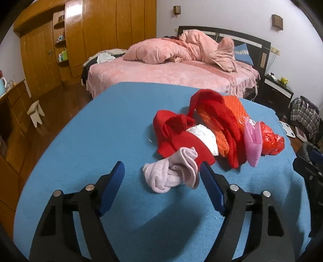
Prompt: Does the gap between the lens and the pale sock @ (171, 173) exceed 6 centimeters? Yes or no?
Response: Yes

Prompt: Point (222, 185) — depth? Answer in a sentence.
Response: It's 7.4 centimeters away.

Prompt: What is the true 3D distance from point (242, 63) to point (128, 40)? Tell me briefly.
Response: Looks like 259.7 centimeters.

